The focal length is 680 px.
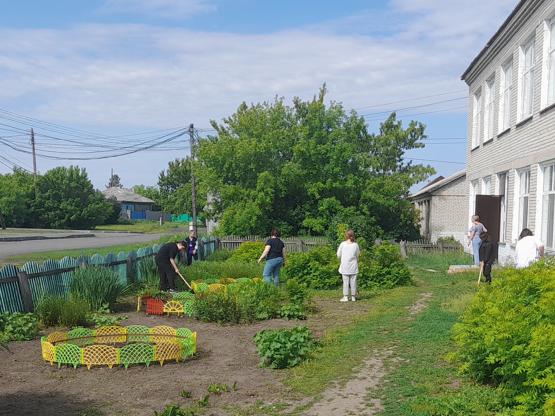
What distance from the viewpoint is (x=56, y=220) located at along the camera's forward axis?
63.8m

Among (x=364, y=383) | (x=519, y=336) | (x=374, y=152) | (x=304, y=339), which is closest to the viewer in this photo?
(x=519, y=336)

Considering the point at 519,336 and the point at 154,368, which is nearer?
the point at 519,336

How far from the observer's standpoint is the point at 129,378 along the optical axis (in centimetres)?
818

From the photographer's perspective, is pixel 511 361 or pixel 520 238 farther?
pixel 520 238

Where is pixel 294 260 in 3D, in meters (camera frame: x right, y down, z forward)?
(0.47, 1.44, 18.20)

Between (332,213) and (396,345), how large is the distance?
61.4 ft

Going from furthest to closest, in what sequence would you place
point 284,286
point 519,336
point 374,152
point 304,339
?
point 374,152, point 284,286, point 304,339, point 519,336

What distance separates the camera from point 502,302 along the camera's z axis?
7052mm

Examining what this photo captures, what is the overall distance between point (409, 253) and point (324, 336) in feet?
51.8

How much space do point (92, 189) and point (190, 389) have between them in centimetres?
6374

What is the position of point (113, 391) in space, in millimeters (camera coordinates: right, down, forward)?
(-1841, 2070, 7601)

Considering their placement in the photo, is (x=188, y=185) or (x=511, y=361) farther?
(x=188, y=185)

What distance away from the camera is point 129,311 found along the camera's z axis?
1333 cm

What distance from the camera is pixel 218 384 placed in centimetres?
780

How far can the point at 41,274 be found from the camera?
12670mm

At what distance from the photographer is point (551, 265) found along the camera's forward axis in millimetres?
8804

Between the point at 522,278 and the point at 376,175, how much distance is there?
23.8m

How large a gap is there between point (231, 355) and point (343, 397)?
2.74 meters

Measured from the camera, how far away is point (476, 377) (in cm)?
741

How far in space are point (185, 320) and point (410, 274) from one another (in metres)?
8.34

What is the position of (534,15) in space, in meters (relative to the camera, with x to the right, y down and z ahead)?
(6.42, -4.77, 16.92)

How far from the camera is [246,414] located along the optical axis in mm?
6726
